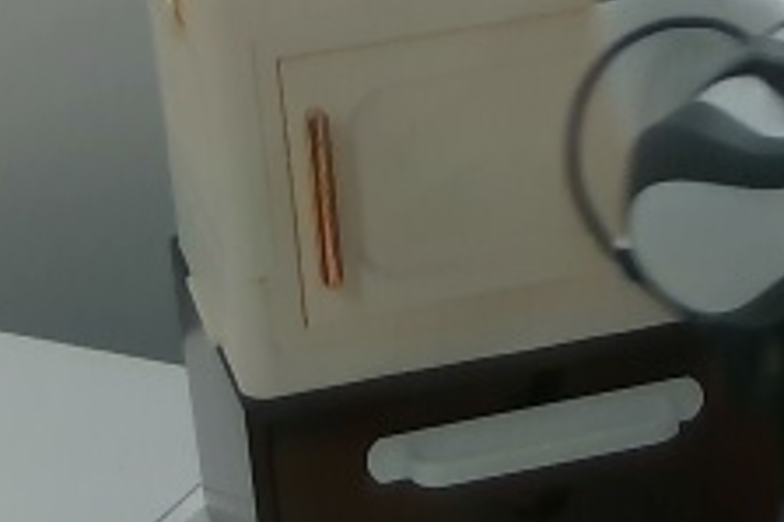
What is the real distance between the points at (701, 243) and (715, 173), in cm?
3.1
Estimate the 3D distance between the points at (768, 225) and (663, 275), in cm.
6.3
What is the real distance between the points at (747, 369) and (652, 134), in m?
0.20
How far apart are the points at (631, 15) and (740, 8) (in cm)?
5.0
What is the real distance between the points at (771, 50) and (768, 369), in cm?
19.6
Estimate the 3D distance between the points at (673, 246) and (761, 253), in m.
0.04
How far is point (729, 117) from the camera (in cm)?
89.6
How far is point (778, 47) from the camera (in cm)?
92.8
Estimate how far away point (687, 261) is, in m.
0.91
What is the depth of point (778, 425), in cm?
111.5
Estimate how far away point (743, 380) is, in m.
1.09
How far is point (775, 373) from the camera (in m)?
1.07
